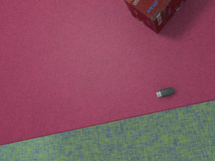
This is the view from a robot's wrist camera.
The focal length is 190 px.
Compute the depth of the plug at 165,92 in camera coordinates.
Close to 29.5 cm.
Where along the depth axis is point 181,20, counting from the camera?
Approximately 30.6 cm.
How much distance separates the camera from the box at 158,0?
The box at 158,0 sits about 26.5 cm away.
